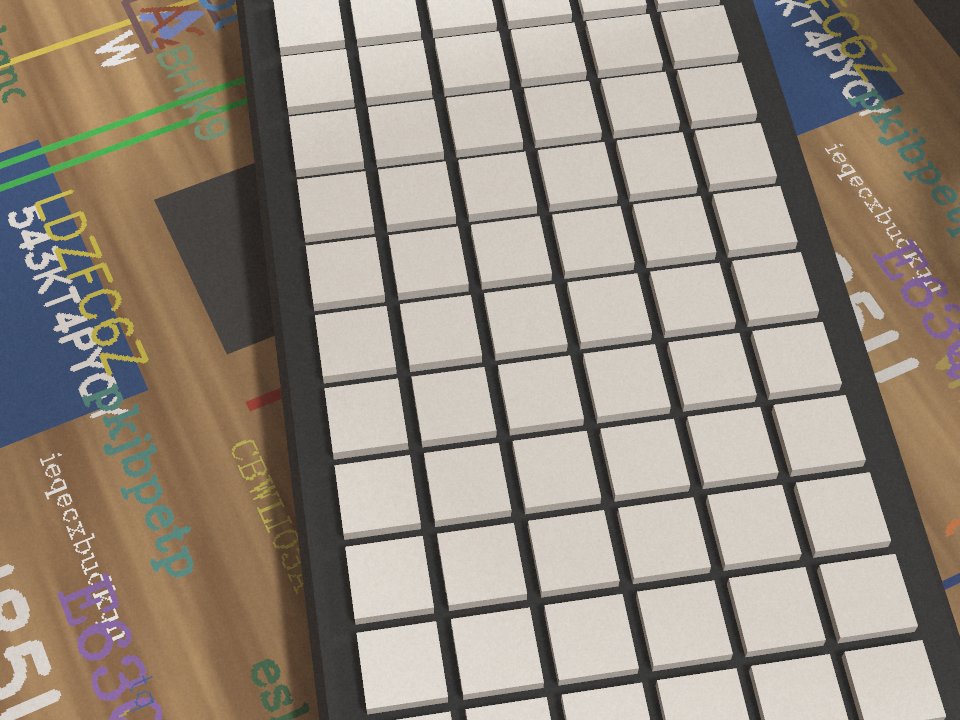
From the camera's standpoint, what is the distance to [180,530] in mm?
370

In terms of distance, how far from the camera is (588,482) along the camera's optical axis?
357mm

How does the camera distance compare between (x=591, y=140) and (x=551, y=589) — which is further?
(x=591, y=140)

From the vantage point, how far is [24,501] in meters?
0.373

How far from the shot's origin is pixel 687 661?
33.7 centimetres

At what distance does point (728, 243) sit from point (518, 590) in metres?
0.099

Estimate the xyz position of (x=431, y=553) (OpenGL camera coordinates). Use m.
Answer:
(-0.010, -0.040, -0.352)

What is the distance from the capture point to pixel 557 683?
0.338 meters

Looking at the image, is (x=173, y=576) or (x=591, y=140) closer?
(x=173, y=576)

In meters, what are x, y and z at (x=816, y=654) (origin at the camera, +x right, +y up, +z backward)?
(0.067, -0.059, -0.341)

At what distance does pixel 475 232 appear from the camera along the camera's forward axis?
390 millimetres

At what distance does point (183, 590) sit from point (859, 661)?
141mm

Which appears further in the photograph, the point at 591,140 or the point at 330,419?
the point at 591,140

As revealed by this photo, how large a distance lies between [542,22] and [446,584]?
0.155 meters

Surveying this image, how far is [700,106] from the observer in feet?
1.346

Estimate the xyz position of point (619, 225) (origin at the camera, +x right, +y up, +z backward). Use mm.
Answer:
(32, 31, -392)

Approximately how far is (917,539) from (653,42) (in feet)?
0.464

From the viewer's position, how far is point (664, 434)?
0.364 metres

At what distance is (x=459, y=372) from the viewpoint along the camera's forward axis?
0.371 metres

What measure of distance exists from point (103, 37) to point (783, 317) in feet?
0.628
